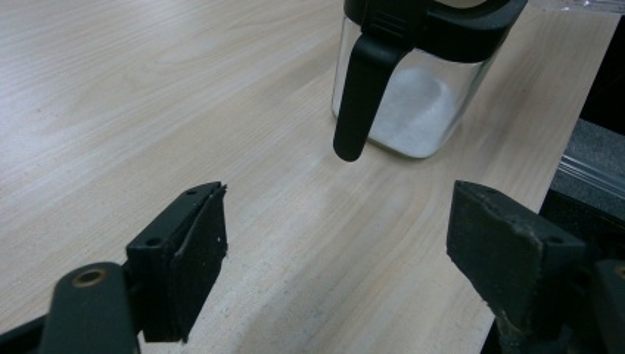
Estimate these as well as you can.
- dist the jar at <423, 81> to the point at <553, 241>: 0.100 meters.
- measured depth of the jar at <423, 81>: 0.148 meters.
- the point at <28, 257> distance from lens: 0.140 meters.
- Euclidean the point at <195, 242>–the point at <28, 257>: 0.120 meters.
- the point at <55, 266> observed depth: 0.139 meters.
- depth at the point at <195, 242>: 0.074 meters.
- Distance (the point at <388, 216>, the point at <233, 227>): 0.079 meters.
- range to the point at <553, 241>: 0.066 meters.
